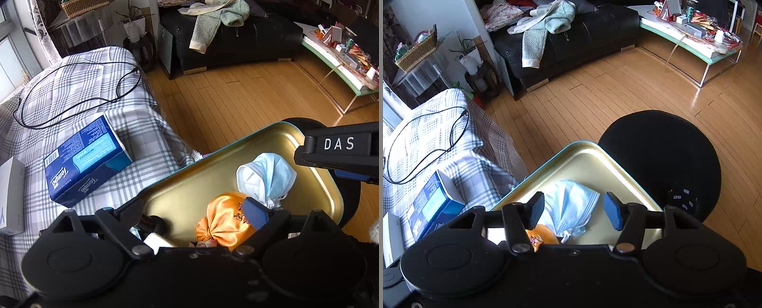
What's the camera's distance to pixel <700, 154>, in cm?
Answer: 39.4
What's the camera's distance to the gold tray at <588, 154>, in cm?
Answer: 30.1
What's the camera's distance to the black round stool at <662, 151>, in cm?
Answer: 41.9
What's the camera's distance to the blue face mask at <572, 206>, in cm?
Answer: 24.0
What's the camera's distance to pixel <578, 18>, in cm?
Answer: 83.9
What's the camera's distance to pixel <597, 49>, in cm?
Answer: 104.3
